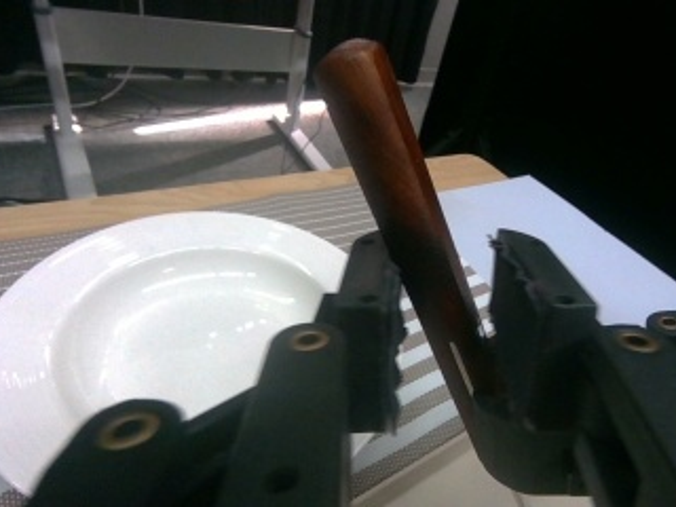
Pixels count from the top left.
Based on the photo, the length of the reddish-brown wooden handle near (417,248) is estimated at 89 mm.
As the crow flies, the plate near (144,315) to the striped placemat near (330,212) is 195 mm.
